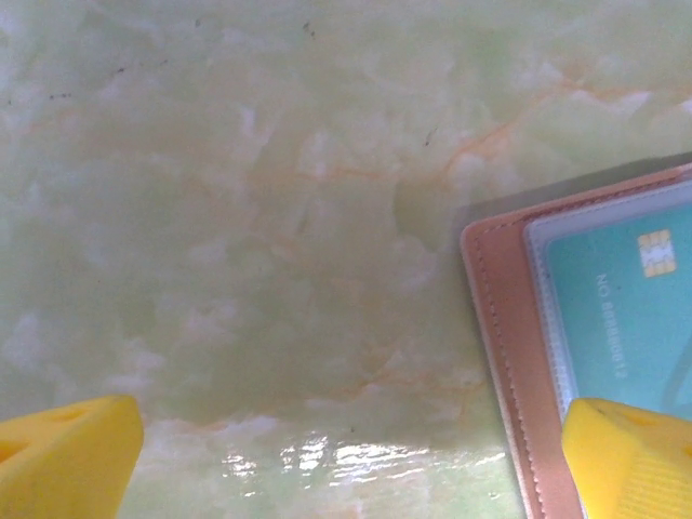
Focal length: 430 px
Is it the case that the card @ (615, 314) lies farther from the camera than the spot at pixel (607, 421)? yep
